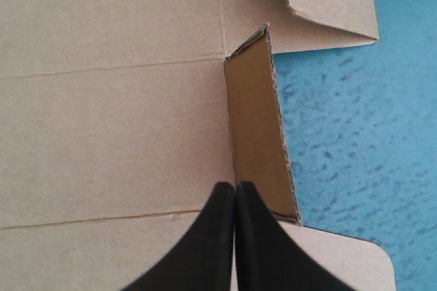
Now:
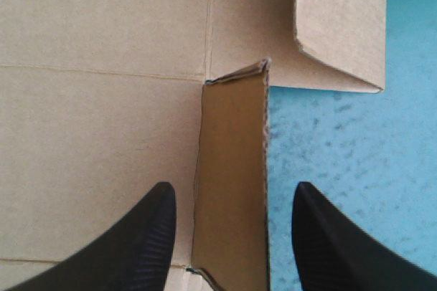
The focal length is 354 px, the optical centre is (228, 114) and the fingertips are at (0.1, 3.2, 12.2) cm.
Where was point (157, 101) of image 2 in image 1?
[189, 81]
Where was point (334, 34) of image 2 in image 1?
out of view
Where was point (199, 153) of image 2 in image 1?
[229, 117]
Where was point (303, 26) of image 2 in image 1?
out of view
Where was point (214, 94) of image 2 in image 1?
[233, 65]
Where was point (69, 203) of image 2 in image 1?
[134, 170]
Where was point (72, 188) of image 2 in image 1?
[134, 159]
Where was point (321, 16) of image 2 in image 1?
out of view
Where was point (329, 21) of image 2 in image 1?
out of view
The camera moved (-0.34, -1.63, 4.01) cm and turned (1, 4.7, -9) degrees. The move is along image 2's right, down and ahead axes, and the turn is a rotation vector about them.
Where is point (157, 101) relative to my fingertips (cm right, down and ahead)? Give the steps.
In image 1: (189, 81)
Lens distortion: small
Corrected for the turn = (189, 81) rotated by (-1, -4.7, 9) degrees = (165, 79)
Parallax in y = 79 - 101 = -22 px
Pixels from centre = 79 - 114 = -35 px
Depth = (focal length * move down - pixels from centre * move ahead) / parallax = (354 * (-1.63) - (-35) * 4.01) / (-22) = (-577.02 - (-140.35)) / (-22) = -436.67 / (-22) = 19.8 cm
Right of the camera = (x - centre x) * depth / focal length = (157 - 228) * 19.8 / 354 = -4.0 cm
Down from the camera = (y - centre y) * depth / focal length = (101 - 114) * 19.8 / 354 = -0.7 cm
From the fingertips = (right, down, depth) - fingertips = (-4.0, -0.7, 19.8) - (0.1, 3.2, 12.2) = (-4.1, -3.9, 7.6) cm
Would the fingertips close on that exact spot? no
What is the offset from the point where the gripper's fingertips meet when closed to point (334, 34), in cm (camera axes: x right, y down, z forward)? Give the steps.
In image 1: out of view, so can't triangulate
Depth by eye: about 15.5 cm
Right of the camera = (x - centre x) * depth / focal length = (334 - 228) * 15.5 / 354 = 4.6 cm
Down from the camera = (y - centre y) * depth / focal length = (34 - 114) * 15.5 / 354 = -3.5 cm
From the fingertips = (right, down, depth) - fingertips = (4.6, -3.5, 15.5) - (0.1, 3.2, 12.2) = (4.5, -6.7, 3.3) cm
Would the fingertips close on that exact spot? no
